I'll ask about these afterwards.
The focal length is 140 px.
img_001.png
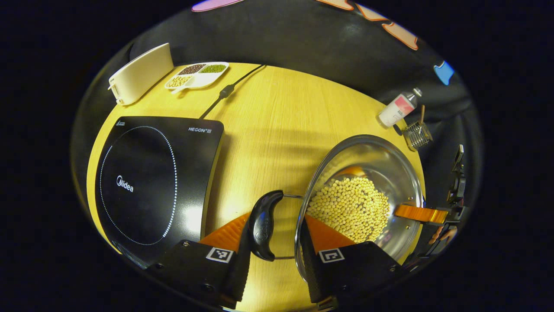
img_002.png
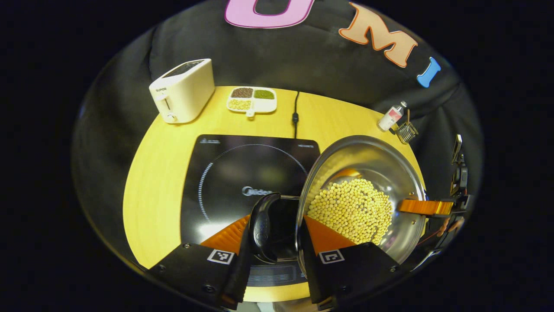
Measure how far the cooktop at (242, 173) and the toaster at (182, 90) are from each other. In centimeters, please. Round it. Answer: ~23 centimetres
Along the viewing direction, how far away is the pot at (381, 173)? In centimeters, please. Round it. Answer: ~20 centimetres
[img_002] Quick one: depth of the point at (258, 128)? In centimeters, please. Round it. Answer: ~28 centimetres
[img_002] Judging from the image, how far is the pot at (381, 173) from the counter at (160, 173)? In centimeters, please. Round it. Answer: ~42 centimetres
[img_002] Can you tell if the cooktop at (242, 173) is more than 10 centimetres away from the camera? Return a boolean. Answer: True
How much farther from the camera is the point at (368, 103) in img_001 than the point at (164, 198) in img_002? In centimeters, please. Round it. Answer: 16 centimetres
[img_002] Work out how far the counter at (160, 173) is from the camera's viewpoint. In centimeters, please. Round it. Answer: ~20 centimetres
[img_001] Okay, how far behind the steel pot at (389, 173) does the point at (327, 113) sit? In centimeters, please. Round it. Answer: ~8 centimetres
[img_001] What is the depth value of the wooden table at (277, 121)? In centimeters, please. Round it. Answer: ~23 centimetres
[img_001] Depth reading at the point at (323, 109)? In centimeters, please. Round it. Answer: ~27 centimetres
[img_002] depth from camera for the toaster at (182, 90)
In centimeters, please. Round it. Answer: ~20 centimetres
